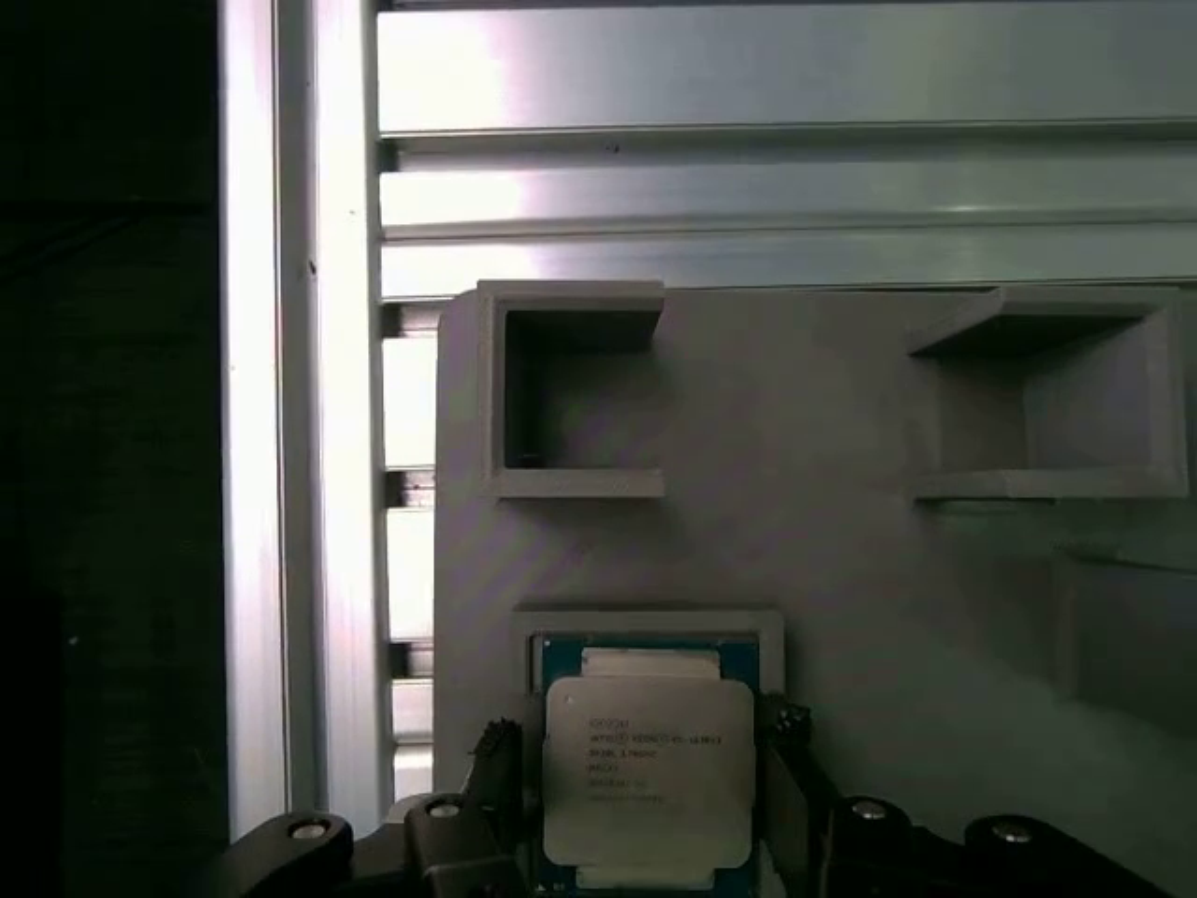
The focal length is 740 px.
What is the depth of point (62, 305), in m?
1.005
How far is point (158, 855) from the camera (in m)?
0.975
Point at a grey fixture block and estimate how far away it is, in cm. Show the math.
Location: (1061, 378)
Edge pixels: (937, 393), (1182, 393)
Size in the image = 1182 - 937 = 245 px
Actual size: about 4.7 cm
Distance = focal length * actual size / size in the image = 740 * 4.7 / 245 = 14.2 cm
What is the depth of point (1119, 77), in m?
0.180
